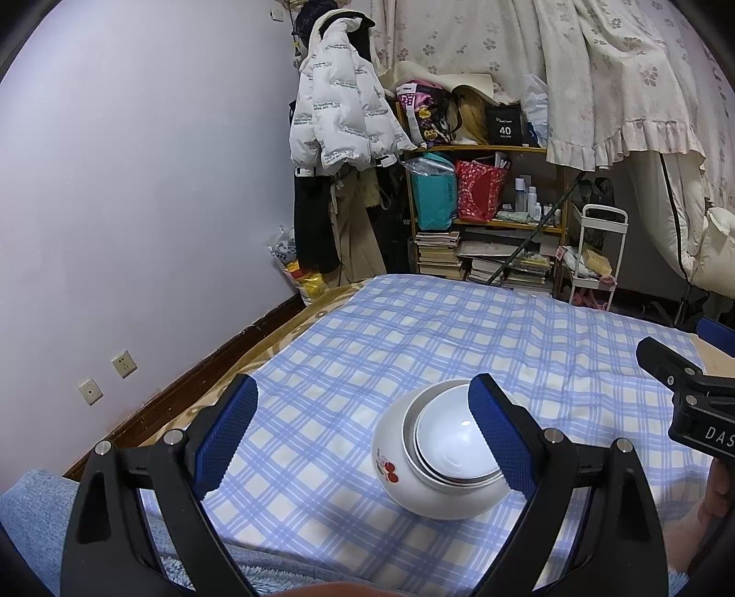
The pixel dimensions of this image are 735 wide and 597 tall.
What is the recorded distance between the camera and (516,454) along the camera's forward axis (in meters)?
0.07

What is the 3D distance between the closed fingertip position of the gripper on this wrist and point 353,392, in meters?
0.30

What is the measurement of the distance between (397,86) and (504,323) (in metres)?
1.08

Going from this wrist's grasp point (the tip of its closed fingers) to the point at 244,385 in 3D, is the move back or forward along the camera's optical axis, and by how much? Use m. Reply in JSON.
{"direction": "back", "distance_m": 0.036}

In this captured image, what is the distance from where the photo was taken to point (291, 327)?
0.72 m

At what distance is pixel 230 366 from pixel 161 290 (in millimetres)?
482

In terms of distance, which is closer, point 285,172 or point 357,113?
point 357,113

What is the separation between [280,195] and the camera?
1.29 meters

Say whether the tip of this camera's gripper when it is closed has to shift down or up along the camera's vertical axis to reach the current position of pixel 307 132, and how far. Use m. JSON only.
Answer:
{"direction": "up", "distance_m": 0.623}

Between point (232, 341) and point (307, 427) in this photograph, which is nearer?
point (307, 427)

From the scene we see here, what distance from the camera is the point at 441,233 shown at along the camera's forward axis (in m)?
1.18

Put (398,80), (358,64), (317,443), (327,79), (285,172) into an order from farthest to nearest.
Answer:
(285,172) → (398,80) → (358,64) → (327,79) → (317,443)

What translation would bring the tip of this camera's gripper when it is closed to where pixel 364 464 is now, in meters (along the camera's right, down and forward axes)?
(0.001, 0.168, 0.175)

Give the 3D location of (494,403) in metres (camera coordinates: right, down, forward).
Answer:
(0.045, 0.036, 0.087)

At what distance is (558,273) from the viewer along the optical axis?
3.338 ft

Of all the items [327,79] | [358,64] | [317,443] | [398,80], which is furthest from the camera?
[398,80]

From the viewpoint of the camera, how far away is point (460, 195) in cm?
107.5

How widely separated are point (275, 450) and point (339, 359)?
7.91 inches

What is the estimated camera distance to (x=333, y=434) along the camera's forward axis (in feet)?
1.14

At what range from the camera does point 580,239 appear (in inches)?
29.70

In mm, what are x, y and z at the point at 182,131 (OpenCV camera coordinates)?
(-737, -680, 826)

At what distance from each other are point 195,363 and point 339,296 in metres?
0.81

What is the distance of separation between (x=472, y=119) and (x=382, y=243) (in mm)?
702

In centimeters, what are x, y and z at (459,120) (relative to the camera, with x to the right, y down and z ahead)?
(38.9, -72.9, 94.7)

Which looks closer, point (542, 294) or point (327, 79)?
point (327, 79)

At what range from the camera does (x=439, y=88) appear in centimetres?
87.7

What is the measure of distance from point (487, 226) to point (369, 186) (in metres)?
0.54
